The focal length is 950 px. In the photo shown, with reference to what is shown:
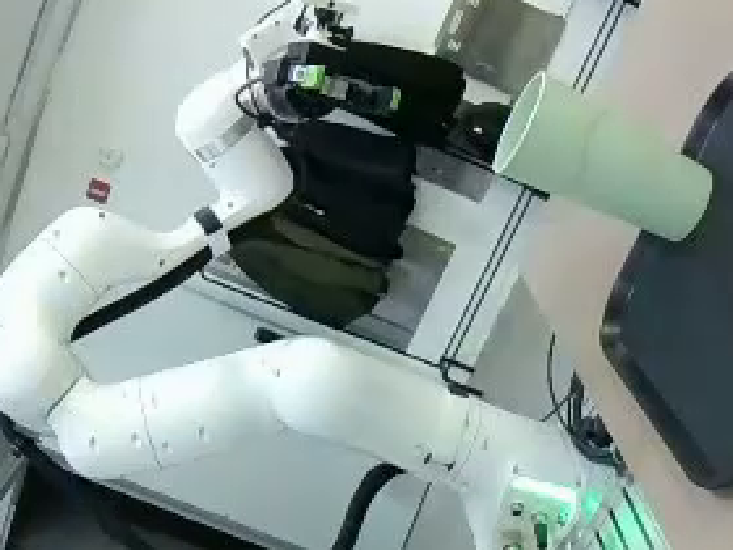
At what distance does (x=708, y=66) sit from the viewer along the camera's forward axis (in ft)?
2.397

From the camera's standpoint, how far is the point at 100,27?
13.682 ft

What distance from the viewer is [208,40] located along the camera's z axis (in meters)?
4.169

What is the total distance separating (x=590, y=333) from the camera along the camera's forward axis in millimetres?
725

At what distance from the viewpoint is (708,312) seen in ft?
1.852

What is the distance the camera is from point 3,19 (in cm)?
375.4
